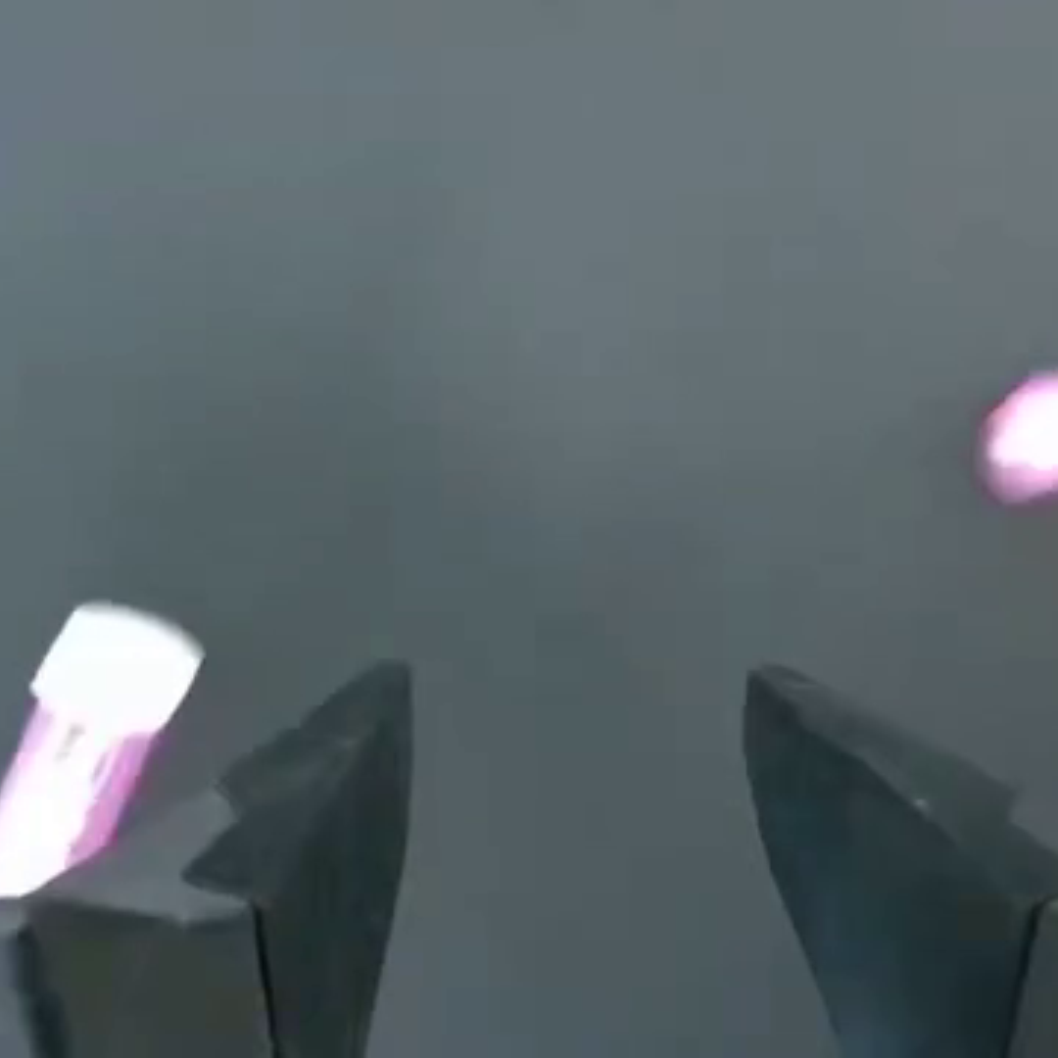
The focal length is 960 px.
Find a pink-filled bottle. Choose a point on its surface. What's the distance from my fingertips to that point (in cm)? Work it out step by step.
Where the fingertips would meet: pixel (584, 704), depth ≈ 11.0 cm
Pink-filled bottle: pixel (119, 665), depth ≈ 19.4 cm
Ahead = object depth - fingertip depth = 19.4 - 11.0 = 8.4 cm
Right of the fingertips ≈ -8.7 cm
Down from the fingertips ≈ 0.7 cm
Distance = √(ahead² + right² + down²) = √(8.4² + (-8.7)² + 0.7²) = 12.1 cm
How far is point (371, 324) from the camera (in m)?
0.202
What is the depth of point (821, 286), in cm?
21.8
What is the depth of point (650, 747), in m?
0.224
